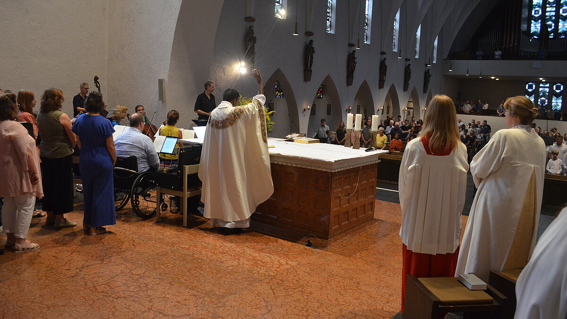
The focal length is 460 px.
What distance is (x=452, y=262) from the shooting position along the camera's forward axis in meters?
3.28

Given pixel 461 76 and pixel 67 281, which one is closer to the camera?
pixel 67 281

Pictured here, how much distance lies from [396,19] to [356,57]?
4.97m

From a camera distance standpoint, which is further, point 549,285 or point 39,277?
point 39,277

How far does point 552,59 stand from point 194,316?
25.4 meters

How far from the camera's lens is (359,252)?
4730mm

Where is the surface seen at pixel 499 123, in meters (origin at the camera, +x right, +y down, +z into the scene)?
(9.90, -1.65, 20.89)

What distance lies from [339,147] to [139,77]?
5613 mm

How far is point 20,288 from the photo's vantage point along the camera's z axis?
3.53 meters

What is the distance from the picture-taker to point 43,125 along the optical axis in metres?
4.80

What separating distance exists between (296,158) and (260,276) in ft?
5.39

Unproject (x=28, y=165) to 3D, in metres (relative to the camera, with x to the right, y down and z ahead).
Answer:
(-2.34, 0.05, 4.16)

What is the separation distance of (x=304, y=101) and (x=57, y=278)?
12.4m

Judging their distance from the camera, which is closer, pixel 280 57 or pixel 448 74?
pixel 280 57

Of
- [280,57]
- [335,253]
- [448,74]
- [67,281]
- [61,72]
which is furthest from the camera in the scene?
[448,74]

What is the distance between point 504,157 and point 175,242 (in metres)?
3.26

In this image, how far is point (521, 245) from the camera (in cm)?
318

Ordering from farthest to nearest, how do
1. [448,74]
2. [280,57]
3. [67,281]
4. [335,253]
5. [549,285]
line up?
[448,74], [280,57], [335,253], [67,281], [549,285]

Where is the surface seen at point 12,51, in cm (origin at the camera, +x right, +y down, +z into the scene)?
(-496, -198, 833)

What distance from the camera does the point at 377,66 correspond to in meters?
19.9

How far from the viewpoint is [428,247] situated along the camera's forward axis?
3.12 metres

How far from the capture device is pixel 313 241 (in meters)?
5.00

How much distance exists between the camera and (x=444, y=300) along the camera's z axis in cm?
257
